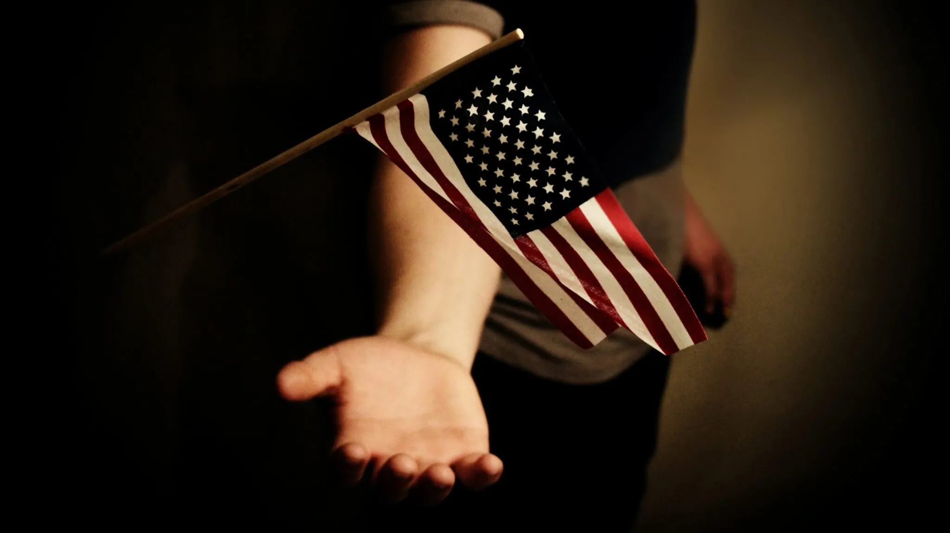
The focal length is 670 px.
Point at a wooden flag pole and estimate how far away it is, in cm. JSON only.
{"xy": [311, 143], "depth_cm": 35.8}
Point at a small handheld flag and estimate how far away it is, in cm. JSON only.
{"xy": [511, 195], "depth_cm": 36.1}
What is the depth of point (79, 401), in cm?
48.1
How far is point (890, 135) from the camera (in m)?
0.536
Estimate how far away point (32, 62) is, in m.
0.478
